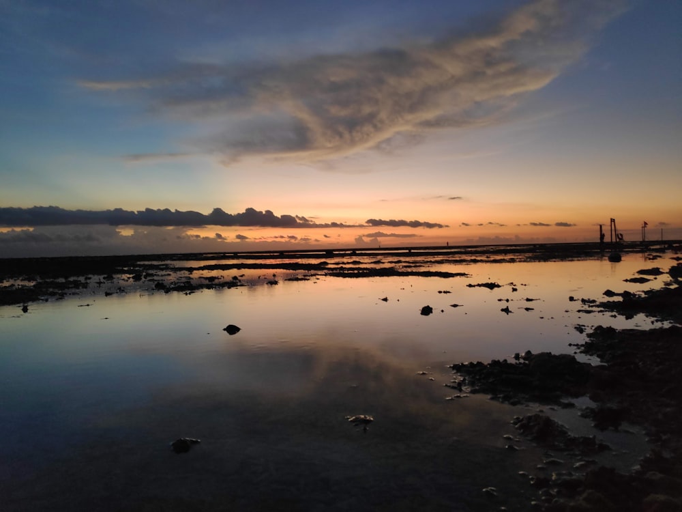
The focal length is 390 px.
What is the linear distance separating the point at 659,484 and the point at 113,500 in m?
10.4

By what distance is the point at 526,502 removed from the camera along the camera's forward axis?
7188 mm

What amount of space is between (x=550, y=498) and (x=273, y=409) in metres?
7.39

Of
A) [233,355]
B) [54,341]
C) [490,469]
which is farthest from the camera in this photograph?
[54,341]

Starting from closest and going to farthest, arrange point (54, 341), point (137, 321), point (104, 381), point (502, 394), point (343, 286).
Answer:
1. point (502, 394)
2. point (104, 381)
3. point (54, 341)
4. point (137, 321)
5. point (343, 286)

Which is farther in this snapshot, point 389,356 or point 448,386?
point 389,356

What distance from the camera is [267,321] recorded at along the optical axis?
2528 centimetres

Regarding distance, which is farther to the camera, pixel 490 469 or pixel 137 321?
pixel 137 321

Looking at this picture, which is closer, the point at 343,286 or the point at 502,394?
the point at 502,394

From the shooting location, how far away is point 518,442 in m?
9.29

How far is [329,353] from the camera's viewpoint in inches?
685

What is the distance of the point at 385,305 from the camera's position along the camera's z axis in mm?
30344

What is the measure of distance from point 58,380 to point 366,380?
11839 millimetres

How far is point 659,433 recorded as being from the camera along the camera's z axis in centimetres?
931

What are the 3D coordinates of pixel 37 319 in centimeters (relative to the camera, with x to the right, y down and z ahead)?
(-2174, 452, 2791)

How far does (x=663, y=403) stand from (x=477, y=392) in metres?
4.85

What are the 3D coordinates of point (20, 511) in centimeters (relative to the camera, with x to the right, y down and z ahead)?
(-615, 490, 746)

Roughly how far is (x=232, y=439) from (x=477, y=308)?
2178cm

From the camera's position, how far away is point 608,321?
21750 millimetres

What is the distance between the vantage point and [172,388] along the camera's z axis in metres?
13.8

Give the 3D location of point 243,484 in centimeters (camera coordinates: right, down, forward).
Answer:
(-202, 473, 807)

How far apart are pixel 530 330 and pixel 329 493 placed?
53.7 feet

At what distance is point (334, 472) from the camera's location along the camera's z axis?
329 inches
